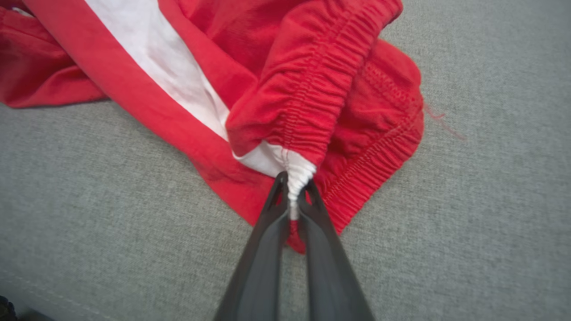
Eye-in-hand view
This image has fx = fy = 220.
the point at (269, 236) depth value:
6.7 cm
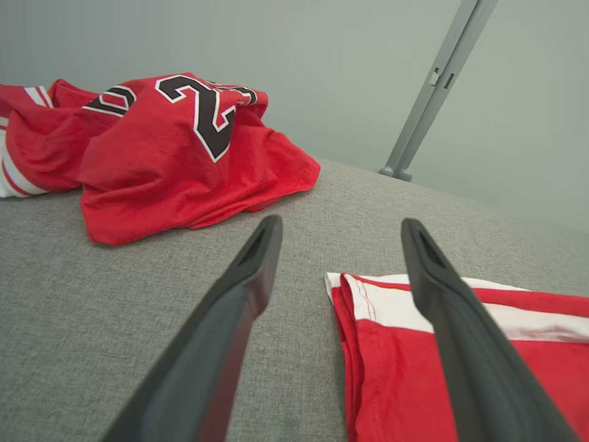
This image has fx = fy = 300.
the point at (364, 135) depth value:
67.1 cm
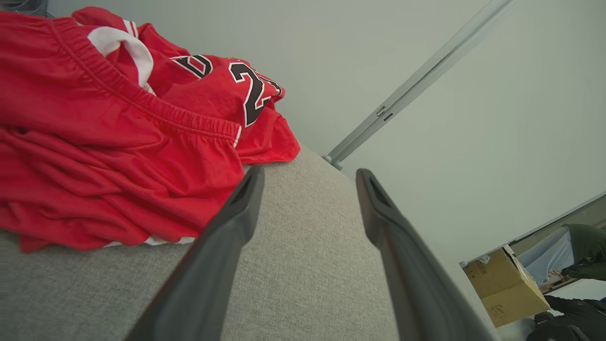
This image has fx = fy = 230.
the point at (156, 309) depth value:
5.4 cm
